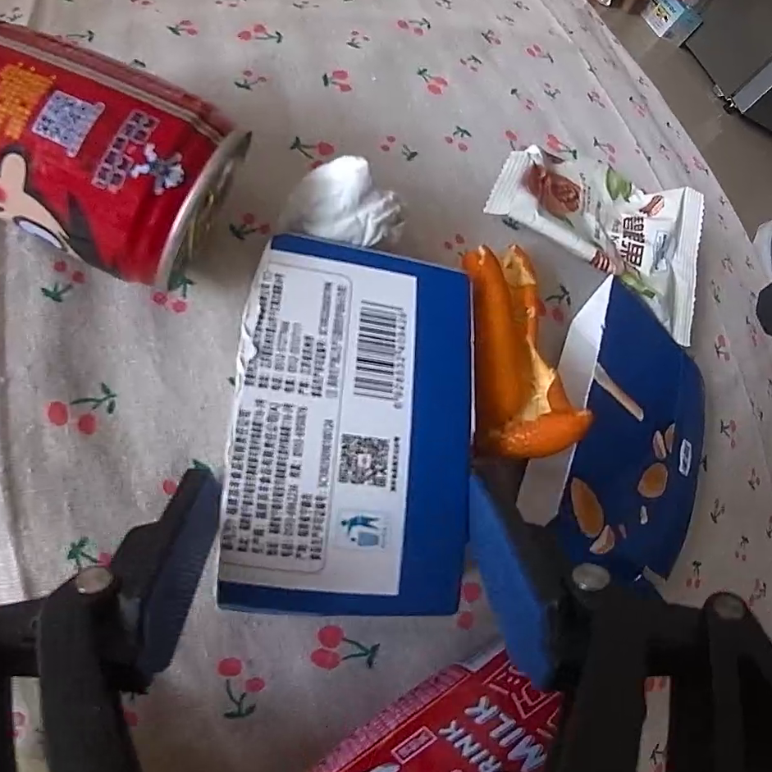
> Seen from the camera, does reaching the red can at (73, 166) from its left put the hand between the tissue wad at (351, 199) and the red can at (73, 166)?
No
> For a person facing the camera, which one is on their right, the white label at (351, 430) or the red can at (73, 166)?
The red can
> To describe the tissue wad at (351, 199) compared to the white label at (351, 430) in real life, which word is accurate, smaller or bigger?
Smaller
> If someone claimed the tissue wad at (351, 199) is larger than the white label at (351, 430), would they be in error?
Yes
